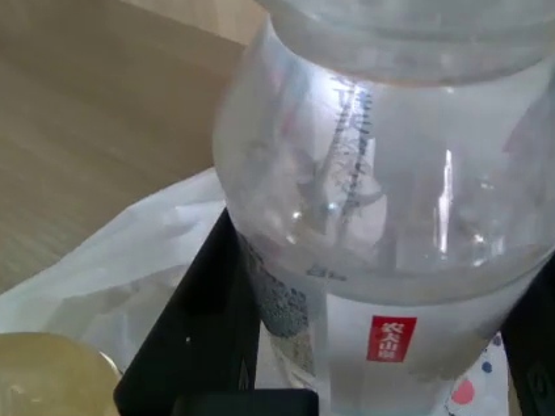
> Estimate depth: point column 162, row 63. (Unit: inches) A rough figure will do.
about 17 inches
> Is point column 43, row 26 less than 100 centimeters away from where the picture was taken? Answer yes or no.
yes
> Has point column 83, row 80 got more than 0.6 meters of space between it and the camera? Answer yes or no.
no
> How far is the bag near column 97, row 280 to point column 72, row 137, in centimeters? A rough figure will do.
about 19 centimeters
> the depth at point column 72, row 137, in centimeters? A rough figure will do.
about 38 centimeters
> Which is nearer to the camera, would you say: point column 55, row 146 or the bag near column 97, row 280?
the bag near column 97, row 280
